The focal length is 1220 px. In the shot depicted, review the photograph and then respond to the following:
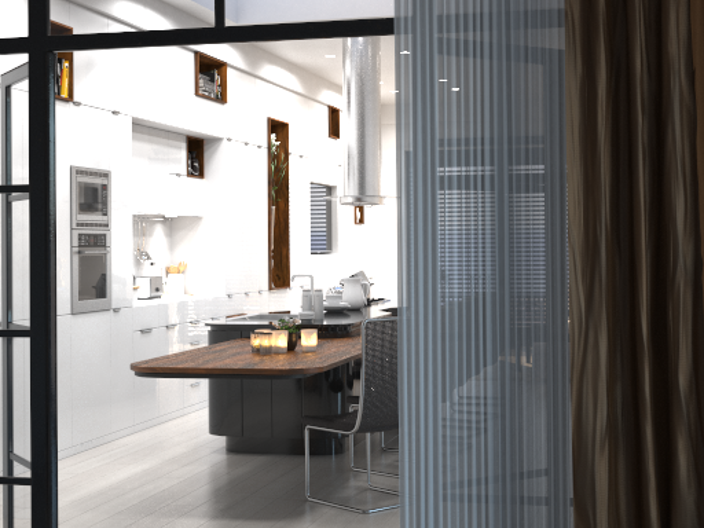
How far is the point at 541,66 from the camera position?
3620 mm

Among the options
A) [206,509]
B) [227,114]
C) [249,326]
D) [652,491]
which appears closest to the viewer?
[652,491]

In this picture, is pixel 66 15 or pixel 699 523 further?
pixel 66 15

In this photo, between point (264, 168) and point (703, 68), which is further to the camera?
point (264, 168)

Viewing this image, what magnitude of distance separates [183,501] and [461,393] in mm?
3427

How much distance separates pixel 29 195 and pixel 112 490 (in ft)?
10.4

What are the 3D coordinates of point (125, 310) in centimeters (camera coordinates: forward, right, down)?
(911, -168, 34)

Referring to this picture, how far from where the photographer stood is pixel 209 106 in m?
10.8

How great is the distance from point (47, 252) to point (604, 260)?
1.98 meters

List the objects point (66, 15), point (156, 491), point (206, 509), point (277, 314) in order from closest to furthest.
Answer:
point (66, 15)
point (206, 509)
point (156, 491)
point (277, 314)

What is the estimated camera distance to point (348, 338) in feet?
26.0

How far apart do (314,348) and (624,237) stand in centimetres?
369

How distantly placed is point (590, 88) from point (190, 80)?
725 cm

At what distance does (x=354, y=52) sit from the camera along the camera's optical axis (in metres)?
10.8

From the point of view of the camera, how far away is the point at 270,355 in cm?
681

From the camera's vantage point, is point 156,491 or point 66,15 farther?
point 156,491

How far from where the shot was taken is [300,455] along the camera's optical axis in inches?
322

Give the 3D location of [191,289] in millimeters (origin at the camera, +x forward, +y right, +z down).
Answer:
(11254, -1471, 231)

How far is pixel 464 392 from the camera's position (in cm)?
369

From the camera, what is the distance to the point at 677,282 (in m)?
3.46

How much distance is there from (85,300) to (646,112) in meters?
5.69

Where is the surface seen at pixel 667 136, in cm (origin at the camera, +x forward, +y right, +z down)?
(347, 90, -36)

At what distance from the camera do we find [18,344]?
14.3ft
